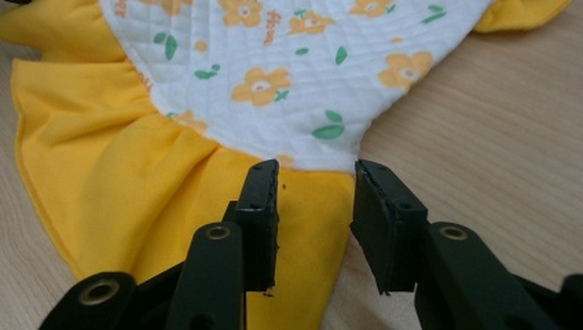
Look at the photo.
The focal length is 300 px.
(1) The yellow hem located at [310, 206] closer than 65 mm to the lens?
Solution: no
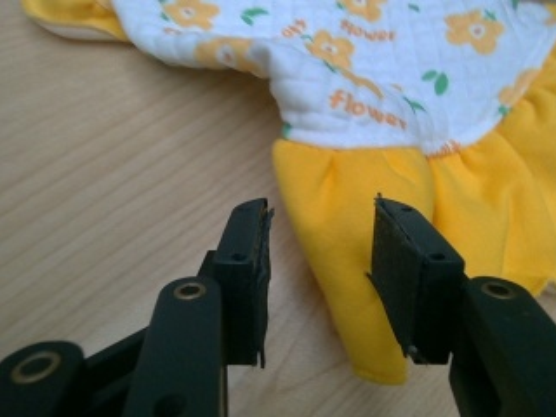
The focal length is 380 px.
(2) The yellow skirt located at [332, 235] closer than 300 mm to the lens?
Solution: yes
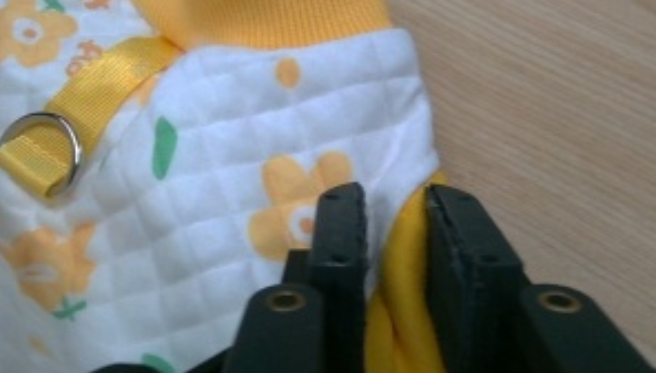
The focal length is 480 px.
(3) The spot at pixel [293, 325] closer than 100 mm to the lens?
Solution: yes
